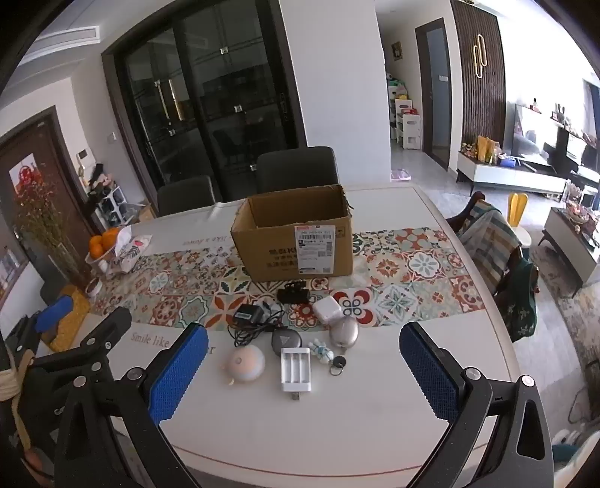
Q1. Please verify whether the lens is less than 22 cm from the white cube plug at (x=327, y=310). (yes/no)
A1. no

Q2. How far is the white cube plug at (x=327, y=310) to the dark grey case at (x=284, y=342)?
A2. Approximately 9.8 cm.

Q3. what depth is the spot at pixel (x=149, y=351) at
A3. Approximately 42.5 cm.

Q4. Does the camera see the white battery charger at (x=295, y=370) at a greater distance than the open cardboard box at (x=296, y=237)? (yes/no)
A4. no

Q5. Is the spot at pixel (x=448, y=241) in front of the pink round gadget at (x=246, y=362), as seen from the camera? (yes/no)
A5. no

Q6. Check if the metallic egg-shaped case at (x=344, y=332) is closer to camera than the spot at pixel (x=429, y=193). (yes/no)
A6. yes

